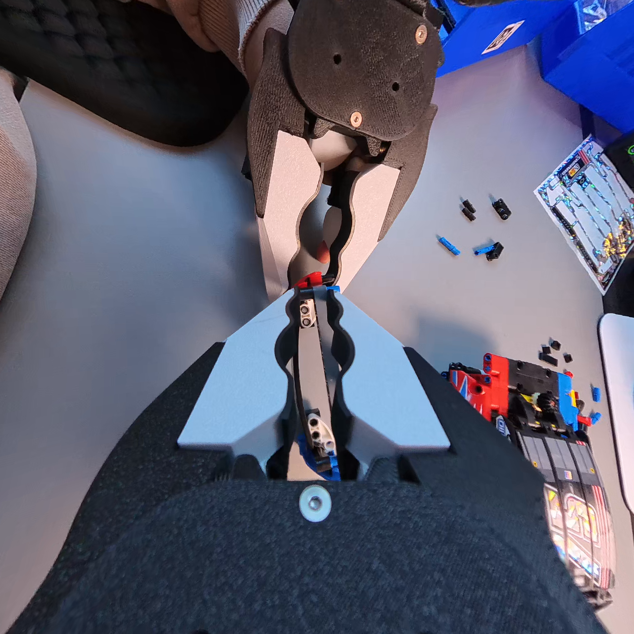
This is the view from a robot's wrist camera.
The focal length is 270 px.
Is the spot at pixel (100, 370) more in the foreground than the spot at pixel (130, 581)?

nope

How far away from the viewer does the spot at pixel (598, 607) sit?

16.3 cm

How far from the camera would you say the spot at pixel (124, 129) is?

17.9 cm

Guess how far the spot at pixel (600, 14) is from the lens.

36.9 cm

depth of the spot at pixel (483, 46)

28.7 cm

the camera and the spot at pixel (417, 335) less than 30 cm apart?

yep

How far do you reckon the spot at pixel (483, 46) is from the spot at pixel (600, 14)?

26.2 cm

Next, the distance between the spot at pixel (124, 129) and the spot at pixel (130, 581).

23.9 cm

